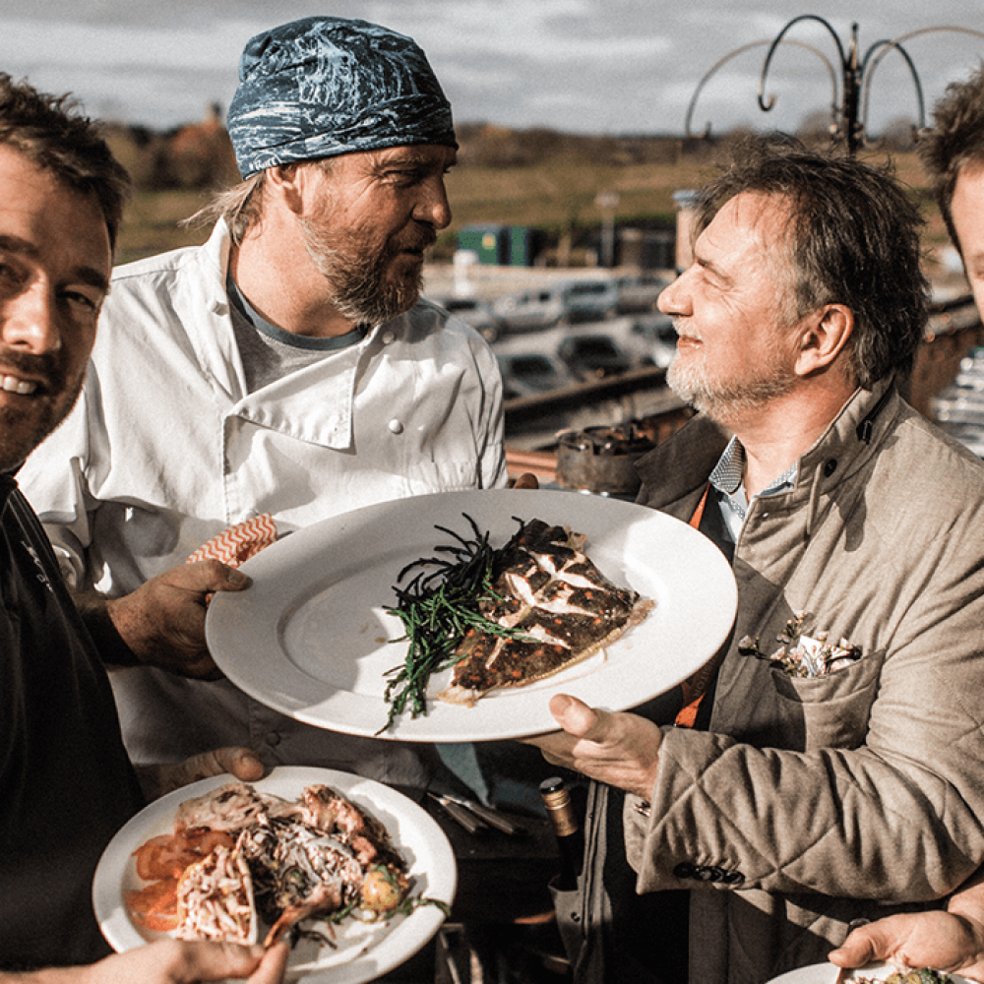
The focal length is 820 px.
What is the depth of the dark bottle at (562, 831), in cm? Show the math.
Opposite edges: (554, 776), (574, 889)
Actual span ~ 31.2 cm
Span in pixels = sqrt((574 - 554)**2 + (889 - 776)**2) = 115 px
Depth = focal length * actual span / span in pixels = 820 * 31.2 / 115 = 222.5 cm
